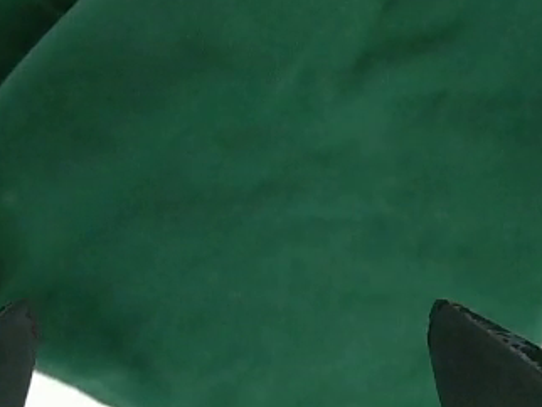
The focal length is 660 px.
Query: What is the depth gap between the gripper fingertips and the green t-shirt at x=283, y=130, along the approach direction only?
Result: 67mm.
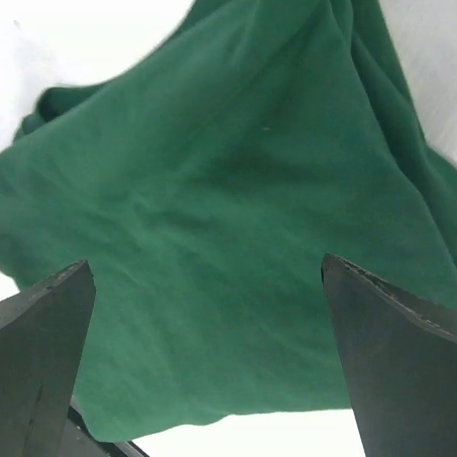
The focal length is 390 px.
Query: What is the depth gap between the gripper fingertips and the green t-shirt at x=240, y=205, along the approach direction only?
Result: 46mm.
